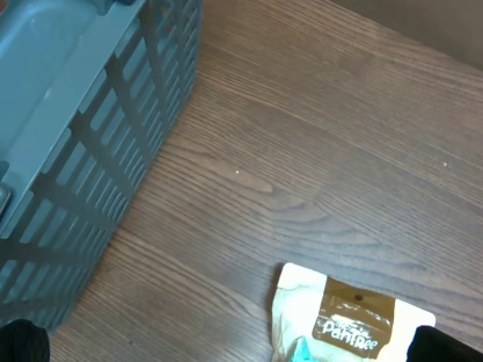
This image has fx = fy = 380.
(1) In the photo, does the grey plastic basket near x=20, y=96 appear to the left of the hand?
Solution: yep
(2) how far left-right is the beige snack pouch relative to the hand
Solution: right: 0.124m
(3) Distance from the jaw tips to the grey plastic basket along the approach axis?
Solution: 0.369m
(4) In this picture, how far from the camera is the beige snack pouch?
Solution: 0.355m
